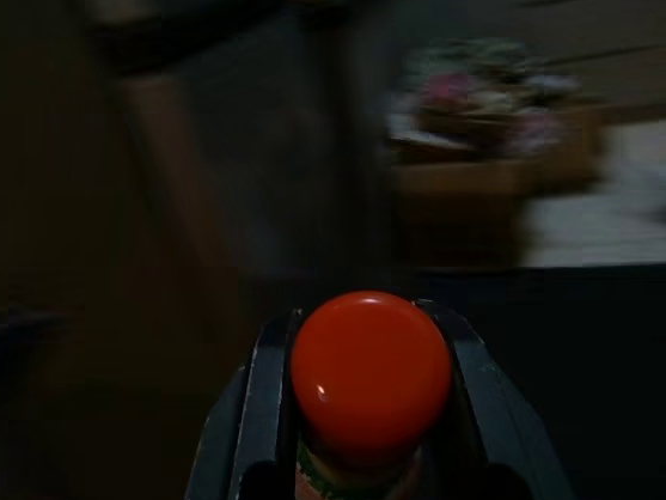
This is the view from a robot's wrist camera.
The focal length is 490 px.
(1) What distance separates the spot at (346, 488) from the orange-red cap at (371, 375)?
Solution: 29 mm
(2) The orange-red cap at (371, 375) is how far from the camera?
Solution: 74 mm
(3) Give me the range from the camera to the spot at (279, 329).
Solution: 88 mm
